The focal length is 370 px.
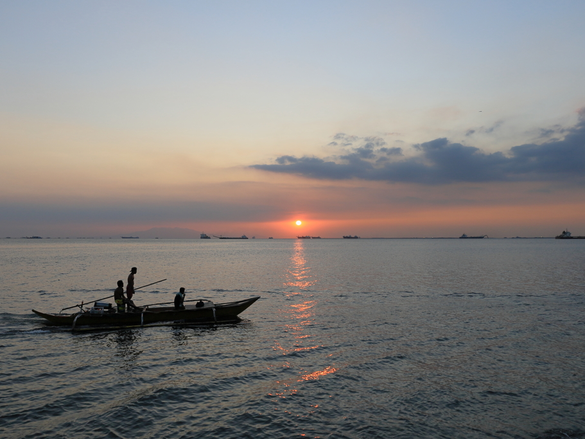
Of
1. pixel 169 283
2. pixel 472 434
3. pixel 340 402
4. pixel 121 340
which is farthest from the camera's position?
pixel 169 283

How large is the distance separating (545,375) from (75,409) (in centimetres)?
1826

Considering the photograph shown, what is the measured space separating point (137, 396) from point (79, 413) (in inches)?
74.4

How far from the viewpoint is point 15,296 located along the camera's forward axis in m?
36.7

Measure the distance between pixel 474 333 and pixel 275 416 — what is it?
15.5 m

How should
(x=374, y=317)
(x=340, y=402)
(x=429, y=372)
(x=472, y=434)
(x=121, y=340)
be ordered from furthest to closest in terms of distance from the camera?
(x=374, y=317) → (x=121, y=340) → (x=429, y=372) → (x=340, y=402) → (x=472, y=434)

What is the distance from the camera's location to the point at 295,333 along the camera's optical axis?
75.3 feet

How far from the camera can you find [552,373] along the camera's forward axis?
15740 millimetres

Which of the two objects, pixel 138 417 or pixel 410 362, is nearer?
pixel 138 417

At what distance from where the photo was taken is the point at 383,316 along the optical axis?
1091 inches

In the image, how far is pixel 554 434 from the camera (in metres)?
11.0

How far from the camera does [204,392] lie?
14.1 meters

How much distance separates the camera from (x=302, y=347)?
1992cm

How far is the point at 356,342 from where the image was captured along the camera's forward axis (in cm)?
2070

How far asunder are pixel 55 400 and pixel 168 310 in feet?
40.3

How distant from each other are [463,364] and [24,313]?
1196 inches

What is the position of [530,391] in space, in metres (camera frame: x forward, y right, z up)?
(13.93, 9.05, -6.55)

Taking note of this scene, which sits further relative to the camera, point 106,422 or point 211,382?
point 211,382

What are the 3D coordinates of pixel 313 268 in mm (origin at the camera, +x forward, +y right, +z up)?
(72927, 4086, -9862)

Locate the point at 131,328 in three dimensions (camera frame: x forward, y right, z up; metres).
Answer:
(24.58, -10.57, -7.19)

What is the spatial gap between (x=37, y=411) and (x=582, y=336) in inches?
1074

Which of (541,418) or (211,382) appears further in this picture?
(211,382)

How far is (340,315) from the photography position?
93.5 ft
